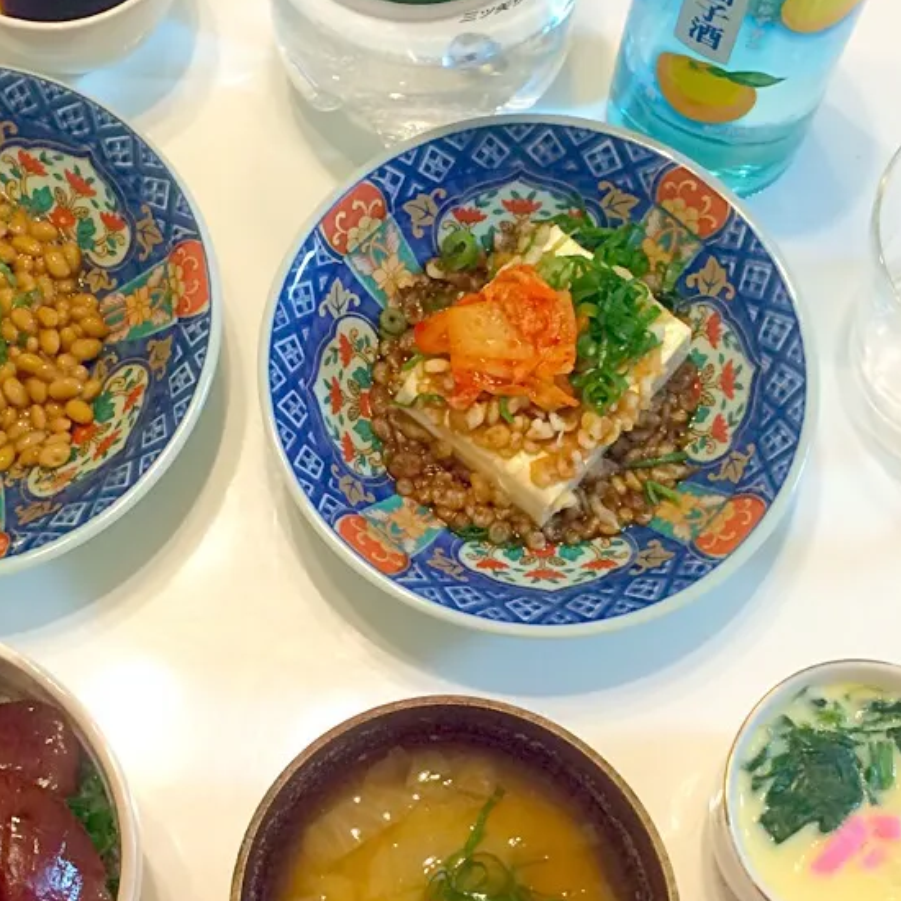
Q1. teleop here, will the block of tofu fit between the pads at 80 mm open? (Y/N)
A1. Y

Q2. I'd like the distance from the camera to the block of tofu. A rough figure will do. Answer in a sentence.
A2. The scene depth at the block of tofu is 498 mm.

